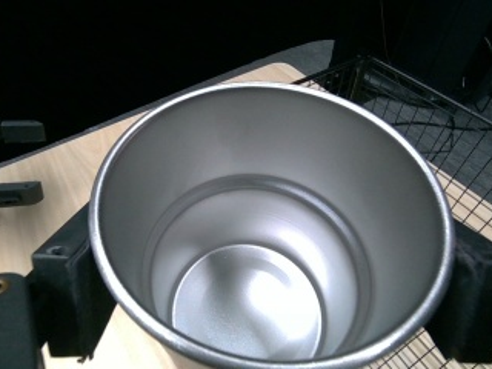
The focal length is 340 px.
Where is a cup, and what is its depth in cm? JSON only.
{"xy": [269, 223], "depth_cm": 11.4}
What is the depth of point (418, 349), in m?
0.282
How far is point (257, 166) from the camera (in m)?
0.102
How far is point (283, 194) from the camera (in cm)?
10.6
